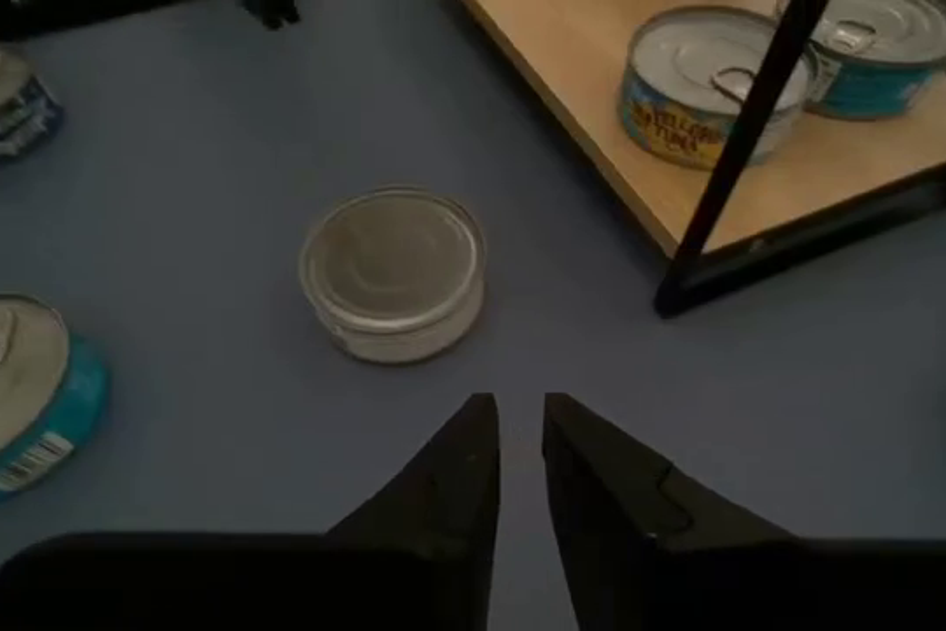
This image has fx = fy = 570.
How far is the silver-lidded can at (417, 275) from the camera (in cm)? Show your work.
Real size ~ 8.2 cm
Opposite edges: (300, 275), (484, 275)
Apparent size = 484 - 300 = 184 px
Distance from the camera = focal length * real size / apparent size = 570 * 8.2 / 184 = 25.4 cm
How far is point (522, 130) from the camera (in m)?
0.352
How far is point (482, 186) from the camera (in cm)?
32.7
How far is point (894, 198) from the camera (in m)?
0.313
